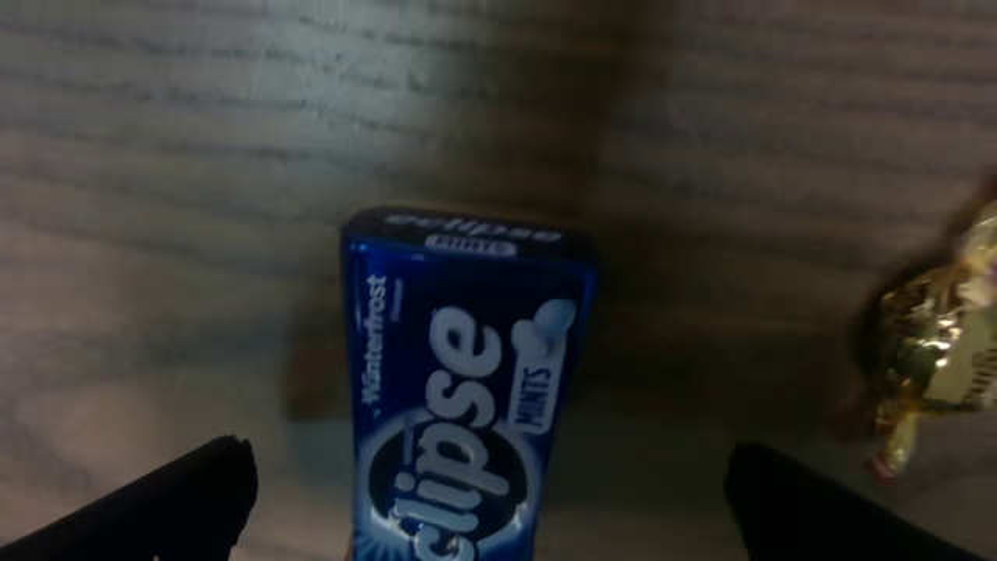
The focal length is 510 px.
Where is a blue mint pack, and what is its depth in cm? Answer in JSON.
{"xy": [465, 391], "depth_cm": 8.0}
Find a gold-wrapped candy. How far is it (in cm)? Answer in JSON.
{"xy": [935, 334], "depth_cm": 8.7}
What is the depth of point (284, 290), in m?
0.099
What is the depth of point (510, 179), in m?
0.091
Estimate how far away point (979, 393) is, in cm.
8.7
